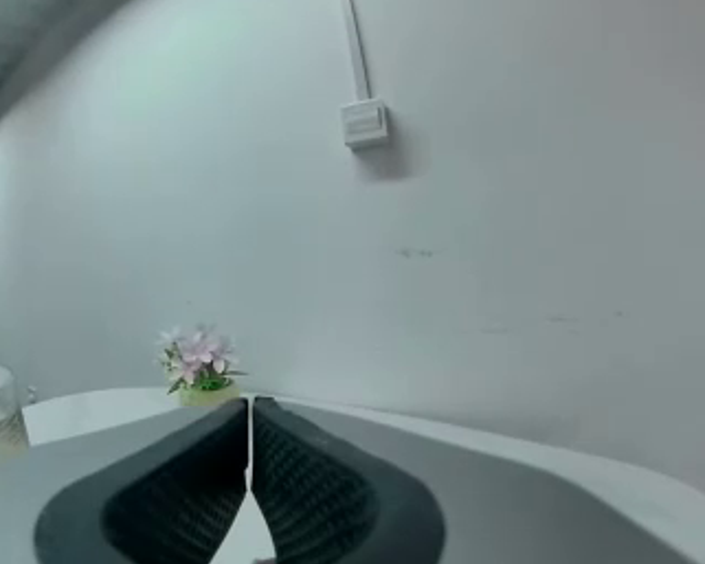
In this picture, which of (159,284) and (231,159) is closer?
(231,159)

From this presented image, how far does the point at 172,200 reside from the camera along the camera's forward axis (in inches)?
31.16

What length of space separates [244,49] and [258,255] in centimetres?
54.2

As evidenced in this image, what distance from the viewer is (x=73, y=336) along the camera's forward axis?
99.0 centimetres

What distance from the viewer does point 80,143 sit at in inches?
36.28

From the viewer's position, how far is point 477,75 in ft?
1.85

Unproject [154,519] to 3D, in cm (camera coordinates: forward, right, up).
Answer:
(6.3, -4.3, -6.0)

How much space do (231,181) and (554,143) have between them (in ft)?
2.23

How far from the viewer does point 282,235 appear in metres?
0.71

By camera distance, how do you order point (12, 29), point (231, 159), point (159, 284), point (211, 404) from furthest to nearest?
point (12, 29), point (159, 284), point (231, 159), point (211, 404)

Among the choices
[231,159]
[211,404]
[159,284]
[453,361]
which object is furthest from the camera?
[159,284]

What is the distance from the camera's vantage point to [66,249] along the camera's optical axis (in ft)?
3.20

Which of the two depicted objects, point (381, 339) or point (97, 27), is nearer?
point (381, 339)

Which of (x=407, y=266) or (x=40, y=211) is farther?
(x=40, y=211)

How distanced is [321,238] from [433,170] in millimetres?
256

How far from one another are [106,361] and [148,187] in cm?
62.5

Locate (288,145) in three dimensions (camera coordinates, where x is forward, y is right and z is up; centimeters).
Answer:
(68.4, -13.2, 30.0)

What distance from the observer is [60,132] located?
0.97 m

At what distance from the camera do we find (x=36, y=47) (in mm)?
1057

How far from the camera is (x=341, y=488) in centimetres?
7.8

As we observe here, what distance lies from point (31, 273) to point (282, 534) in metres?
1.77

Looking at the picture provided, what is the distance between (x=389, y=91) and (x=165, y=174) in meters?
0.64

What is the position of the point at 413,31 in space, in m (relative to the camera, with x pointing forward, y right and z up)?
(0.582, 0.154, 0.498)
